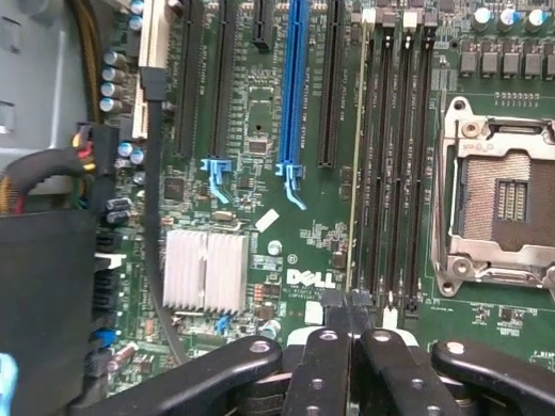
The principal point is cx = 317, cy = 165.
**xyz of the heatsink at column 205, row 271 relative to the camera, in metres, axes x right, y down, z forward.**
(-0.060, 0.058, 0.227)

**Relative to the camera, what is the 3D location of the CPU socket? Give three values in metres along the axes x right, y down, z forward.**
(0.099, 0.007, 0.211)

